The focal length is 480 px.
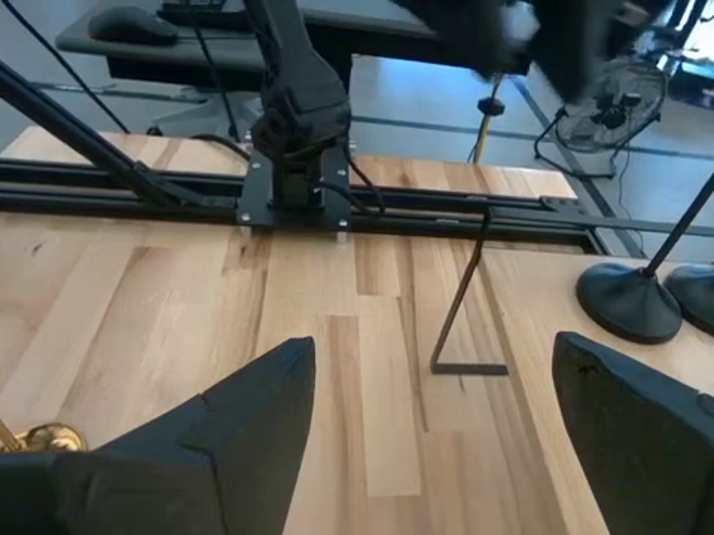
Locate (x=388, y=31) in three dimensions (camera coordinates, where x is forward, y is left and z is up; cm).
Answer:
(72.0, -4.9, 35.5)

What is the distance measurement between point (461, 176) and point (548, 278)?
0.389m

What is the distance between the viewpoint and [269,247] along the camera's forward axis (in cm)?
53.3

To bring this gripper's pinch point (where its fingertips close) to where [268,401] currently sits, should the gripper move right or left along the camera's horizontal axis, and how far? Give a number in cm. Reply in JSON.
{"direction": "left", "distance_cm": 3.2}

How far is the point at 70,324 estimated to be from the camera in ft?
1.426

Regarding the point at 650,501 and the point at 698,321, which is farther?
the point at 698,321

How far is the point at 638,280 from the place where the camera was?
0.294 metres

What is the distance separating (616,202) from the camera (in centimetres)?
226.5

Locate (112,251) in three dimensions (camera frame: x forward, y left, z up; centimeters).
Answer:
(50.5, 24.6, 1.6)

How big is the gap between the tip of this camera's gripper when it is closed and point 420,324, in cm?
36.7

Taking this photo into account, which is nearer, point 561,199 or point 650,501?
point 650,501

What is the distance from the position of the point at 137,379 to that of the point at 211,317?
3.25 inches

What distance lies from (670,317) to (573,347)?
25.2 cm

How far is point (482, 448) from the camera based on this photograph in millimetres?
382

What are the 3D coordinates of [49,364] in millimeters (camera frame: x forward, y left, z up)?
(404, 246, -78)

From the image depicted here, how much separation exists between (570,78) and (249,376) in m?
0.189

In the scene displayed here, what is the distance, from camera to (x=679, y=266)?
1.093 feet

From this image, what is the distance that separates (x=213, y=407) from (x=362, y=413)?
1.123ft

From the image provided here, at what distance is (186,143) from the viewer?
2.183 feet

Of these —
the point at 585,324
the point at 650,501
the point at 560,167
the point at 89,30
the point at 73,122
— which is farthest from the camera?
the point at 560,167

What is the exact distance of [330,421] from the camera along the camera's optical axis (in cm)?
38.9

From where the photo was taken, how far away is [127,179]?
20.08 inches

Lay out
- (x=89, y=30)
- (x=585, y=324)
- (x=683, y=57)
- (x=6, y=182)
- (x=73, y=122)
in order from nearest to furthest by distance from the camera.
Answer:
(x=585, y=324) → (x=73, y=122) → (x=6, y=182) → (x=89, y=30) → (x=683, y=57)

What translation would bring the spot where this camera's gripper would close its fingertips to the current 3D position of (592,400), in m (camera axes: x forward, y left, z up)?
(-0.022, -0.025, -0.006)

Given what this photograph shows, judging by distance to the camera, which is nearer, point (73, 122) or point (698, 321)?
point (698, 321)

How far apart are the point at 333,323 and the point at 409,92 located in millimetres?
2676

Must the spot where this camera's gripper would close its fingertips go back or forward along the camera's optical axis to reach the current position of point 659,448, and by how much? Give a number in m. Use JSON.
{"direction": "back", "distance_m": 0.040}
